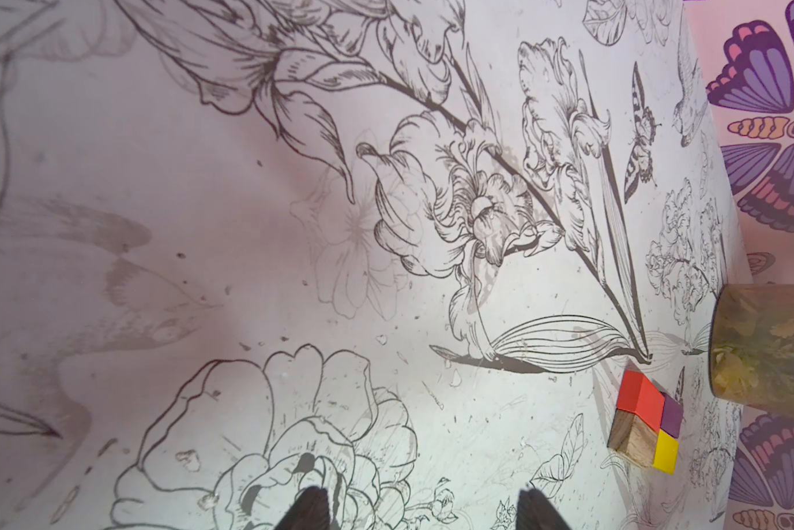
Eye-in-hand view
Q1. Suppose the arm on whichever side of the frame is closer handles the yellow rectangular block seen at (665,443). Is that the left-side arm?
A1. no

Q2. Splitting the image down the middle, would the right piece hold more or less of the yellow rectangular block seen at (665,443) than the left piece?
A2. more

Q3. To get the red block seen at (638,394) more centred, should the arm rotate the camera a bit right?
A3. yes

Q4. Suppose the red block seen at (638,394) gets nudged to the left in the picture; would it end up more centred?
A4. yes

